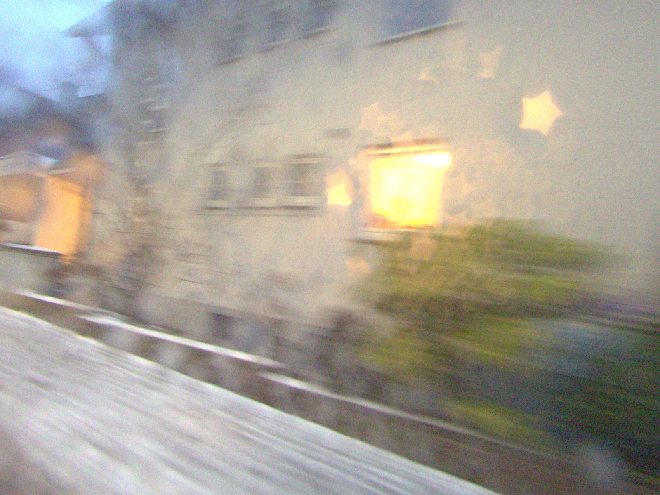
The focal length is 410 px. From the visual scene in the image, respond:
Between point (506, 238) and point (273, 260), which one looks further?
point (273, 260)

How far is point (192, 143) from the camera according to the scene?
8158 millimetres

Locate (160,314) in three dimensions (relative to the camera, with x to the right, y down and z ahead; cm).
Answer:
(-344, 131, 806)

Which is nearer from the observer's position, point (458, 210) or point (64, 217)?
point (458, 210)

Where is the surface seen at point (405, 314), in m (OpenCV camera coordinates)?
(0.67, 0.58, 3.68)

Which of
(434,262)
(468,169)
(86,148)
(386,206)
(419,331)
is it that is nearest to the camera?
(434,262)

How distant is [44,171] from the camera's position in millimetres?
11797

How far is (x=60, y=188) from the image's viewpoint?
12.2 meters

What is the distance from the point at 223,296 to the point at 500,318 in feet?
16.4

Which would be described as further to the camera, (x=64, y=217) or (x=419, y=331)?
(x=64, y=217)

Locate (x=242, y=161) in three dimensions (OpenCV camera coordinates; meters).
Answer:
(-1.56, -1.48, 7.23)

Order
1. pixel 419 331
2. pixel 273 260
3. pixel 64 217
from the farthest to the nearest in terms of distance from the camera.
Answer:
pixel 64 217
pixel 273 260
pixel 419 331

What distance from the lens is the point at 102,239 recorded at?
382 inches

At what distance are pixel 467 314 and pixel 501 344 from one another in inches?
24.3

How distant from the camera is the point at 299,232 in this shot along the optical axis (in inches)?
253

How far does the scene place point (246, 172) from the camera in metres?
7.18

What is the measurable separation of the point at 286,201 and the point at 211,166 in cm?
203

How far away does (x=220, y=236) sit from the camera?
7.38 m

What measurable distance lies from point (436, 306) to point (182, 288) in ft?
19.1

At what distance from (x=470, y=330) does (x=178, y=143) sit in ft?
23.4

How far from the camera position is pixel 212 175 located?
7.74 meters

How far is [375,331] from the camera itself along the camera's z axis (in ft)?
17.9

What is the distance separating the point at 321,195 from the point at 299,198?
1.70ft
